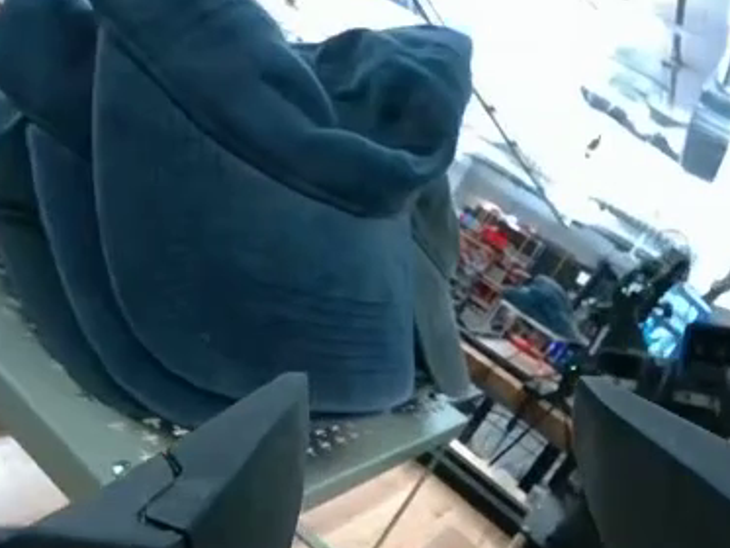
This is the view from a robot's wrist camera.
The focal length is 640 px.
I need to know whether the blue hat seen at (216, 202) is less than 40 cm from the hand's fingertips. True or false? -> True.
